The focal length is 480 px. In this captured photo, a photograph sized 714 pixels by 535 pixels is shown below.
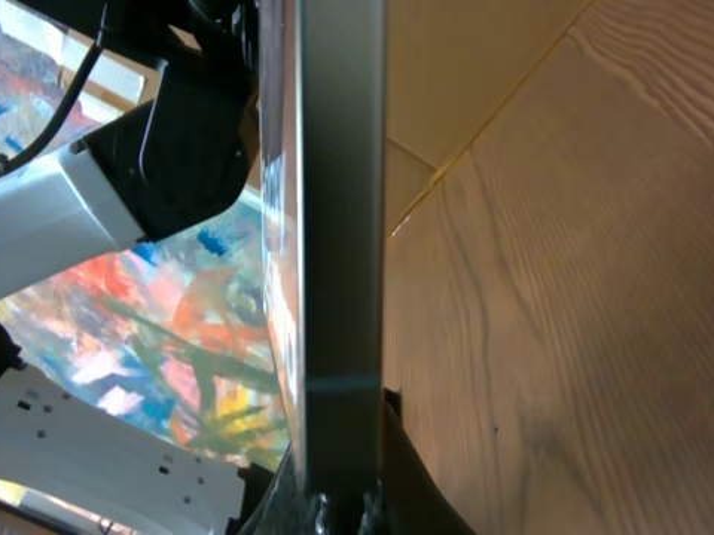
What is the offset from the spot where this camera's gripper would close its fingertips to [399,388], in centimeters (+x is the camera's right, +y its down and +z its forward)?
(5.5, 11.3, 49.4)

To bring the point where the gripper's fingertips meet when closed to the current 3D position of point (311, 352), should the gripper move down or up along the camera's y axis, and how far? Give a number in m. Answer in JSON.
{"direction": "up", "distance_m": 0.026}

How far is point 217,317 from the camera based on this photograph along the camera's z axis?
3.487 ft

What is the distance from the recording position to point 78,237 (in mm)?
223

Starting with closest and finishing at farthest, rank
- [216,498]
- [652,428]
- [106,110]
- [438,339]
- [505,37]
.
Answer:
[652,428] → [216,498] → [438,339] → [505,37] → [106,110]

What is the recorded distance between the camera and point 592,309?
1.259 ft

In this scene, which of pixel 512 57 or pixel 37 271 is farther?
pixel 512 57

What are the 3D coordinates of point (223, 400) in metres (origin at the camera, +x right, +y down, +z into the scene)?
(-0.346, 0.345, 1.237)

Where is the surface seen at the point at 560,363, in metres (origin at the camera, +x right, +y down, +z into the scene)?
(0.160, 0.076, 0.388)

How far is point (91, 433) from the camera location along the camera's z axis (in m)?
0.328

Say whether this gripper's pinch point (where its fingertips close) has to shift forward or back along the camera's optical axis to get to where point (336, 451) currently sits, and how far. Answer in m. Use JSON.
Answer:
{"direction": "back", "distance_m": 0.043}

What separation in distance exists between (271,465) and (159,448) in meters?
1.132

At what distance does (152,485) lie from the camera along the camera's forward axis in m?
0.335

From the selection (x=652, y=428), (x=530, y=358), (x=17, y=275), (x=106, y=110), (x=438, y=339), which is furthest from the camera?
(x=106, y=110)

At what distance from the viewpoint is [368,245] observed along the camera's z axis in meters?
0.046

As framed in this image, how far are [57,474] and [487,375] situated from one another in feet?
1.163

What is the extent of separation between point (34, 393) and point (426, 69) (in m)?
0.631

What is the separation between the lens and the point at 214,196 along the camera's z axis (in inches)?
8.43

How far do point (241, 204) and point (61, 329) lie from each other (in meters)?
0.602

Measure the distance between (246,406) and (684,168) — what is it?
1.114 meters

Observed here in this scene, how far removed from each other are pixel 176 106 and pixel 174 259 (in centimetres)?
83.2

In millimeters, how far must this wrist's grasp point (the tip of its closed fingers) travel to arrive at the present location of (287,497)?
32

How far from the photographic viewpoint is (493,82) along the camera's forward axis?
0.713 metres

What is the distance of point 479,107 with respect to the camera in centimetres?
73.7

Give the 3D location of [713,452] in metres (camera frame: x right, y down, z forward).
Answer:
(0.189, 0.099, 0.264)

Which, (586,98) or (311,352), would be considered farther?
(586,98)

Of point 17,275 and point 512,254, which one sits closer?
point 17,275
